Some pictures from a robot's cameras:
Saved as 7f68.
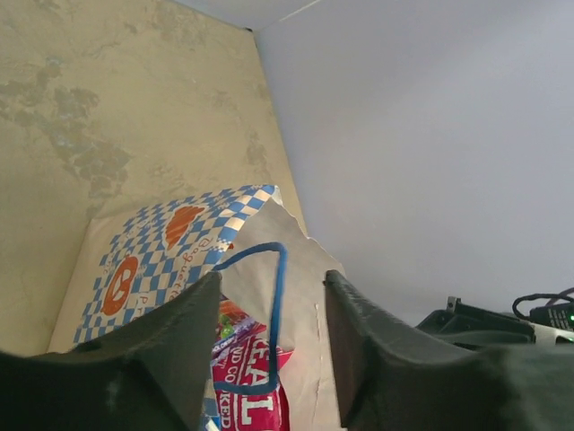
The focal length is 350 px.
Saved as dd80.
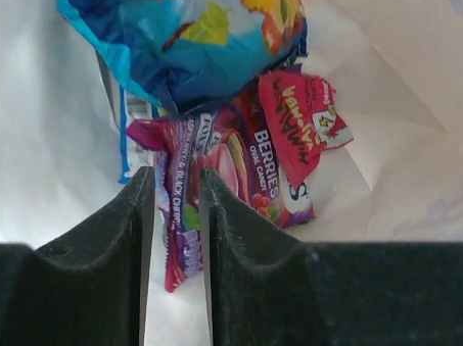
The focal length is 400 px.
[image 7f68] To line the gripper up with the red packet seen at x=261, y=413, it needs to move 0.02 m left.
